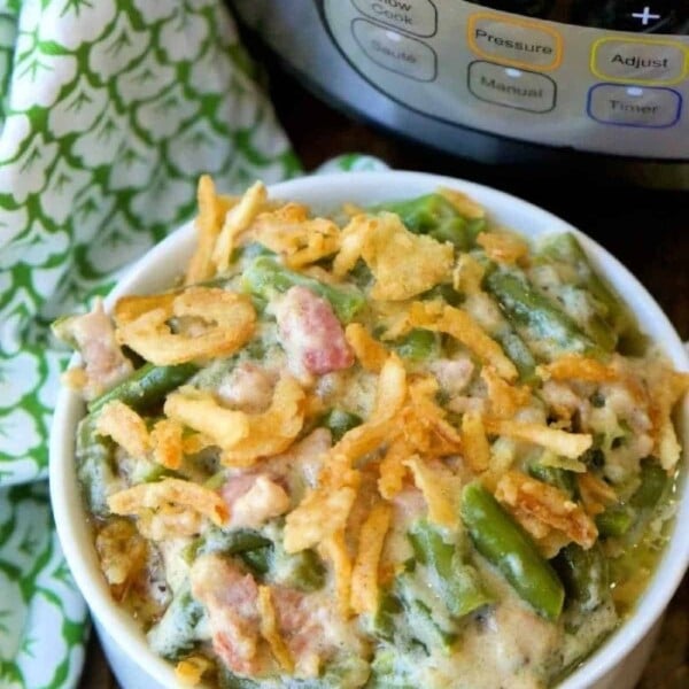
| camera depth of the green bean seen at 511,551 (centimeters) | 43 |
| the green bean seen at 511,551 longest visible dimension (centimeters) | 3 |
| the control button seen at 515,41 camera depth (centimeters) | 48 |
| the green bean seen at 511,551 grasp width (centimeters) | 1 |
| the bacon piece seen at 229,611 distance from lens (centimeters) | 43 |
| depth reading for the oval button seen at 640,61 (centimeters) | 48 |
| the control button seen at 515,41 measured length (centimeters) | 2 |
